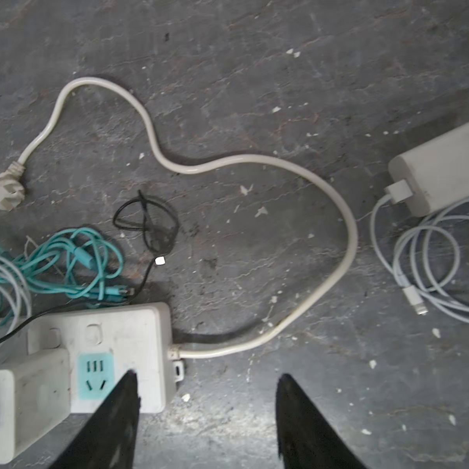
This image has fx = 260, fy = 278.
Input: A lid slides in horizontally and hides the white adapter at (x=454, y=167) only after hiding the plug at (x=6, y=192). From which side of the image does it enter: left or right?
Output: left
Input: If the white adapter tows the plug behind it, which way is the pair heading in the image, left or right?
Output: right
